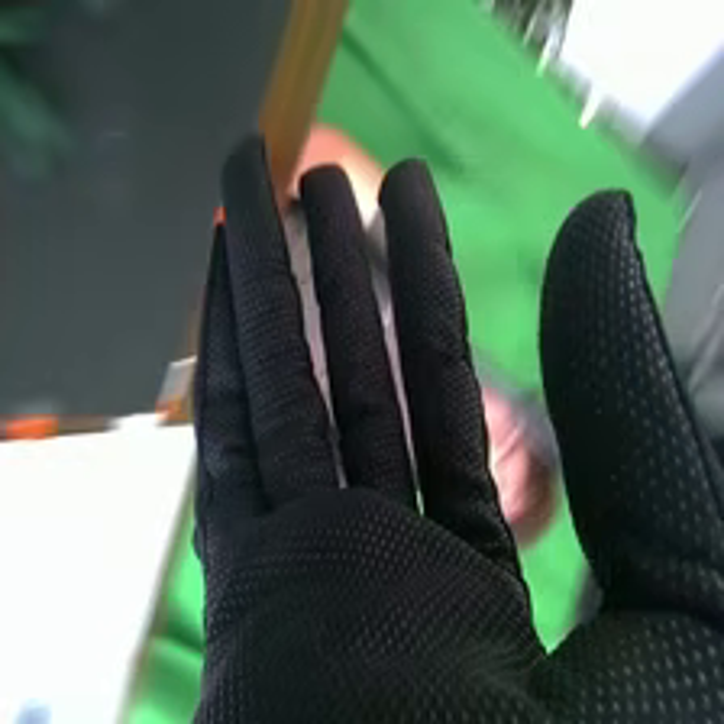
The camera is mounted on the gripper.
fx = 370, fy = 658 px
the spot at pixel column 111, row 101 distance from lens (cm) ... 19
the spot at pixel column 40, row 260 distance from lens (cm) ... 18
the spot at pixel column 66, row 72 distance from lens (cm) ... 16
